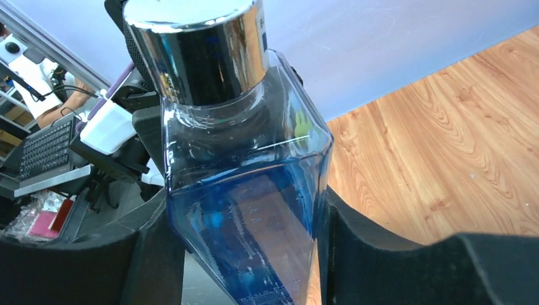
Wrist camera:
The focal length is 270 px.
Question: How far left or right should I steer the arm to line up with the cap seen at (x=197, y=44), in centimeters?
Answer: Left by 1.6 cm.

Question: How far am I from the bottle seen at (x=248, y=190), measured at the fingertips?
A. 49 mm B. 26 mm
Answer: A. 49 mm

